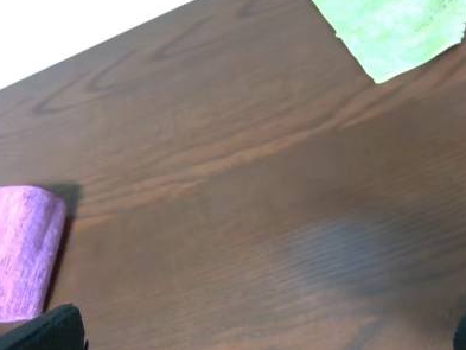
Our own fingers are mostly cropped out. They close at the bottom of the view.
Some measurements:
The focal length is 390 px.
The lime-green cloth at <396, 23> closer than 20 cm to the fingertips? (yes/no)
No
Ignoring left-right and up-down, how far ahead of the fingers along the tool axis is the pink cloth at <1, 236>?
25.8 cm
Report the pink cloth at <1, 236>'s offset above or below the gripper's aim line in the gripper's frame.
12.4 cm down
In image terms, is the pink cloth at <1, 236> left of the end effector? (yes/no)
Yes
